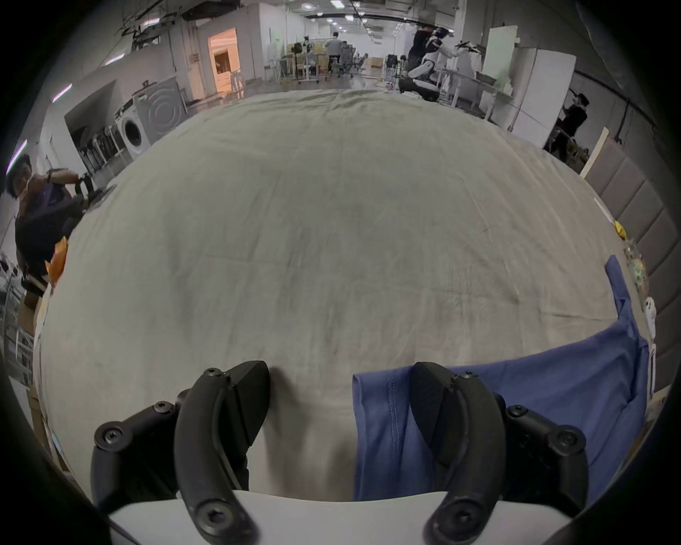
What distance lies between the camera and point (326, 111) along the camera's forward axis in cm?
34.5

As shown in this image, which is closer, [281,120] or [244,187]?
[244,187]

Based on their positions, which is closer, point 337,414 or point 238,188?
point 337,414

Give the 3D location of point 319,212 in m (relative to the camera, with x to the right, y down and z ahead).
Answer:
(-0.018, -0.053, 0.171)

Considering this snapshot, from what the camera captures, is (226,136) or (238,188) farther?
(226,136)

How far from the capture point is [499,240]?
162 millimetres

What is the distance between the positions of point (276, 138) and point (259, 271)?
252 millimetres

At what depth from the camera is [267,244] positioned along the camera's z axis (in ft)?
0.503

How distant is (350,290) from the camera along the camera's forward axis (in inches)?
5.27

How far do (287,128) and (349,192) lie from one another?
9.07 inches

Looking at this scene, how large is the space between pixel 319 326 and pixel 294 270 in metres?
0.045

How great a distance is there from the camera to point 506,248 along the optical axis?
157mm

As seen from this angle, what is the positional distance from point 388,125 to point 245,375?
410 millimetres

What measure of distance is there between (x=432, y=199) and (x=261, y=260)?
17.3 cm

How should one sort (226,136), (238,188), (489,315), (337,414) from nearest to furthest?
(337,414)
(489,315)
(238,188)
(226,136)

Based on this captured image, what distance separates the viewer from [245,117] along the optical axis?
367mm

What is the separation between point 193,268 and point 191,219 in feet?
0.231

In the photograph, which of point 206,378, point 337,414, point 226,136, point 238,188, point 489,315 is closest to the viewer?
point 206,378

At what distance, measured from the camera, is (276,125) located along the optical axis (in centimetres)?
30.4

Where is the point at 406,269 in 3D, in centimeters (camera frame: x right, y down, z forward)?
(4.8, -0.2, 14.2)

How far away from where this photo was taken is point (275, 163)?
8.67 inches

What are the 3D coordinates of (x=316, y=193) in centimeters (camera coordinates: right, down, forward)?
(-2.4, -7.7, 18.5)

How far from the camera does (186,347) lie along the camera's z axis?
109mm
